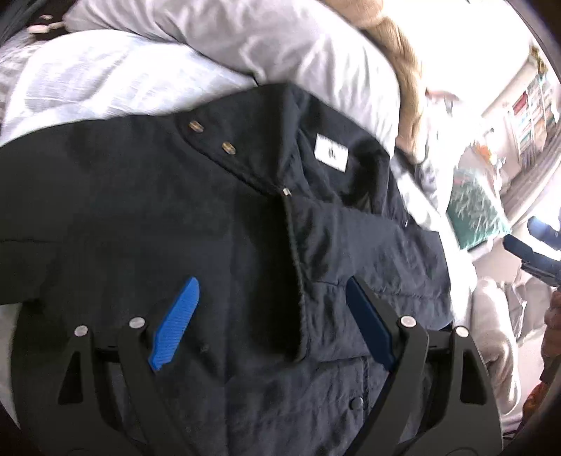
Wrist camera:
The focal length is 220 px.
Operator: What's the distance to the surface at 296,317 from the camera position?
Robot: Around 17.5 centimeters
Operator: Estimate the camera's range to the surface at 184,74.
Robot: Around 26.2 centimeters
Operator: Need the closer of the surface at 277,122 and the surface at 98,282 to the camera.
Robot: The surface at 98,282
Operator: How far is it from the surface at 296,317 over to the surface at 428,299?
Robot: Around 26.9 centimeters
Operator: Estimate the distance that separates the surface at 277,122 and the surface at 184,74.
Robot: Around 18.9 centimeters
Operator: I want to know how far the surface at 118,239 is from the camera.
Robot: Around 12.7 centimeters
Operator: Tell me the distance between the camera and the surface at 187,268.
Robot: Around 14.8 centimeters
